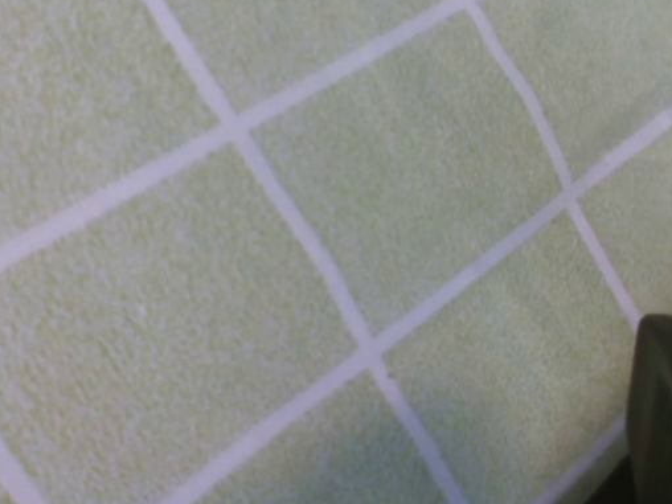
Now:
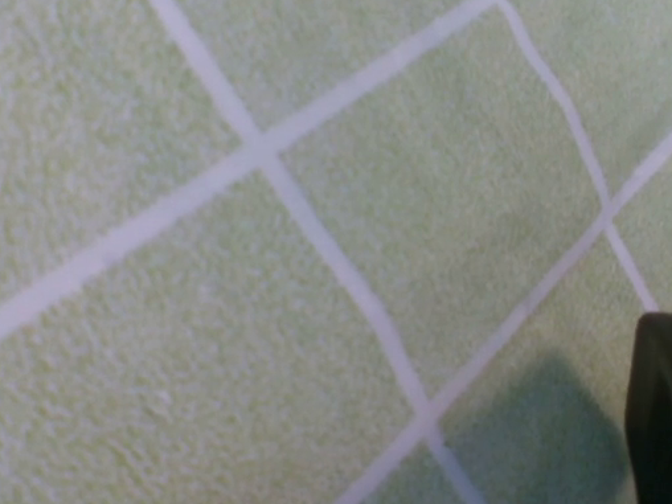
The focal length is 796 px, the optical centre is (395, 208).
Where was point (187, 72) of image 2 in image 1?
[177, 66]
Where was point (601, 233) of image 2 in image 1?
[562, 211]
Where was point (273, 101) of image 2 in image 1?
[248, 89]
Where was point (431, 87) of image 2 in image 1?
[394, 80]
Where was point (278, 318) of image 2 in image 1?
[240, 259]
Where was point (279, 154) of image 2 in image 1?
[251, 131]
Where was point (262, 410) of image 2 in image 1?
[221, 328]
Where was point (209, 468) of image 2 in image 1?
[175, 367]
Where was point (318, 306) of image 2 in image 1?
[275, 252]
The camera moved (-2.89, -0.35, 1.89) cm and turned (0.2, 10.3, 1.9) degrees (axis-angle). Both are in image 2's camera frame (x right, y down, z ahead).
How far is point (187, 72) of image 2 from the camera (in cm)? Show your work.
Match in image 1: (177, 66)
Lens distortion: small
Corrected for the turn = (177, 66) rotated by (-0.2, -10.3, -1.9) degrees = (9, 69)
Parallax in x = 9 − 187 = -178 px
Pixels from centre = 9 − 395 = -386 px
Depth = (focal length × move right − pixels from centre × move ahead) ÷ parallax = (796 × (-2.89) − (-386) × 1.89) ÷ (-178) = (-2300.44 − (-729.54)) ÷ (-178) = -1570.9 ÷ (-178) = 8.8 cm
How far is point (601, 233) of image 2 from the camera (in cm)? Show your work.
Match in image 1: (562, 211)
Lens distortion: small
Corrected for the turn = (562, 211) rotated by (-0.2, -10.3, -1.9) degrees = (417, 211)
Parallax in x = 417 − 601 = -184 px
Pixels from centre = 417 − 395 = 22 px
Depth = (focal length × move right − pixels from centre × move ahead) ÷ parallax = (796 × (-2.89) − 22 × 1.89) ÷ (-184) = (-2300.44 − 41.58) ÷ (-184) = -2342.02 ÷ (-184) = 12.7 cm
